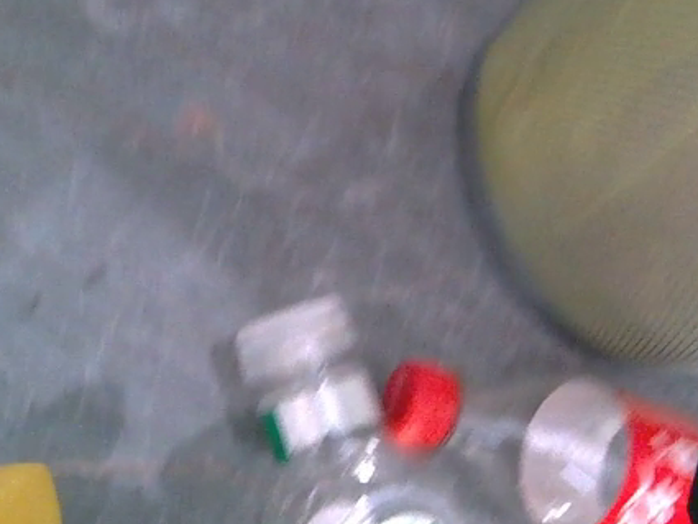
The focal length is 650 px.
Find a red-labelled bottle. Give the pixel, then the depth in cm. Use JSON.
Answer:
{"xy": [618, 478], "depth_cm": 23.2}

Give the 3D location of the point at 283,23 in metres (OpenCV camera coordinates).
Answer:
(-0.030, -0.108, 0.290)

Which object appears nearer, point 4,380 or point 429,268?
point 4,380

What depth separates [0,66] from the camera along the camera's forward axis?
0.24m

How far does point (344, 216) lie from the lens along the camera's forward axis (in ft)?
0.92

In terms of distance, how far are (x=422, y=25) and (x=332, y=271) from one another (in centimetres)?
13.9

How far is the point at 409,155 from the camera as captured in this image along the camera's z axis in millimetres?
300

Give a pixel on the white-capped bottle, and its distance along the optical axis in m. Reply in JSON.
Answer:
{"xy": [339, 454], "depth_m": 0.218}

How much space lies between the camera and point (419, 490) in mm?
217

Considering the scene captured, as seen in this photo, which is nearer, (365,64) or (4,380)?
(4,380)

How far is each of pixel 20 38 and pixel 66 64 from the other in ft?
0.06

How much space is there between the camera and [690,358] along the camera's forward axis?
0.27m

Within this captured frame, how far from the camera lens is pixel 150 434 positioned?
9.17 inches

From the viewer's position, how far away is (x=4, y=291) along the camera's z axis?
22.5 centimetres

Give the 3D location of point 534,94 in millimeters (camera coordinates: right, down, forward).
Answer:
(75, -67, 256)

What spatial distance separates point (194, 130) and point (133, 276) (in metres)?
0.07

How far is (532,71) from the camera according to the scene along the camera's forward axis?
25.9 centimetres

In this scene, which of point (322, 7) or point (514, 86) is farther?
point (322, 7)

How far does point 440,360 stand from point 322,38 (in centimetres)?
15.6
